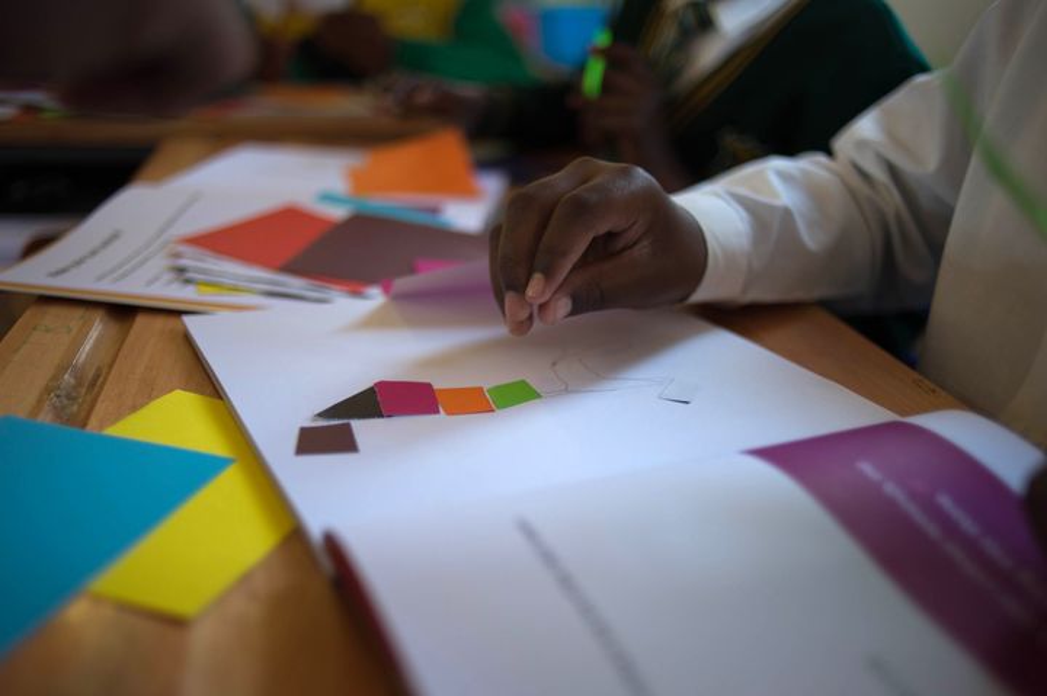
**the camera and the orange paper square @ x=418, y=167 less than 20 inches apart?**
No

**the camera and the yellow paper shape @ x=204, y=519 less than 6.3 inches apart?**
No

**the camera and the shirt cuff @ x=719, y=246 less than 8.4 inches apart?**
No

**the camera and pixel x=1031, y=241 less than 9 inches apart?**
No

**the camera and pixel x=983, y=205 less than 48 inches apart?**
Yes

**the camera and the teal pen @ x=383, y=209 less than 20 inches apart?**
No

